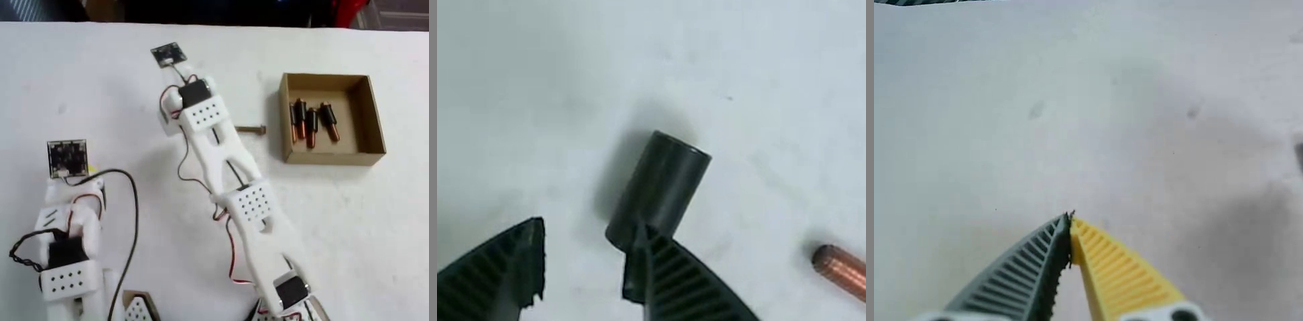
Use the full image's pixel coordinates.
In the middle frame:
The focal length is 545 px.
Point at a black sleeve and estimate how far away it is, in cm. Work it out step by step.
Location: (663, 186)
Opposite edges: (627, 183), (684, 211)
Size in the image = √((684 − 627)² + (211 − 183)²) = 64 px
Actual size ≈ 1.8 cm
Depth = focal length × actual size ÷ size in the image = 545 × 1.8 ÷ 64 = 15.3 cm
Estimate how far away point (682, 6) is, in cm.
15.5
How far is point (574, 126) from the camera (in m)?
0.16
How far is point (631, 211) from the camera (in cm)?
15.8
